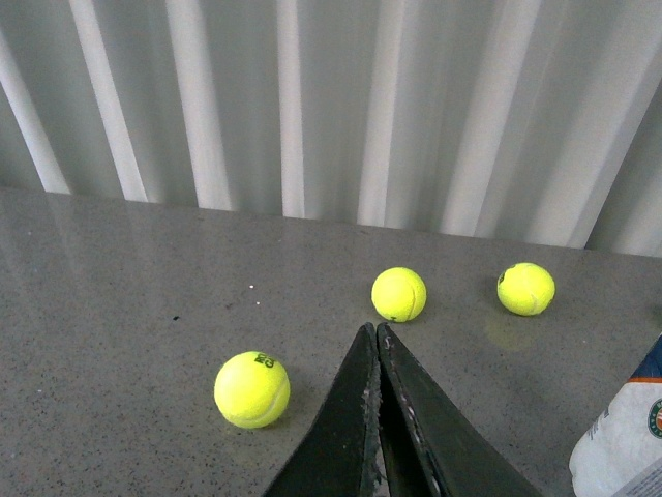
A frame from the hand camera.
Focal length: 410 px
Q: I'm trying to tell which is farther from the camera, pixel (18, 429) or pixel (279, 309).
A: pixel (279, 309)
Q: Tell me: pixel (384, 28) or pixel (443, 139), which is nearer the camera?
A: pixel (384, 28)
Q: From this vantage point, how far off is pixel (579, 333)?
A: 51.9 cm
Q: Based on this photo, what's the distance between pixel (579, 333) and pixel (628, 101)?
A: 32.5 cm
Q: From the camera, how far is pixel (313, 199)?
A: 70.9 cm
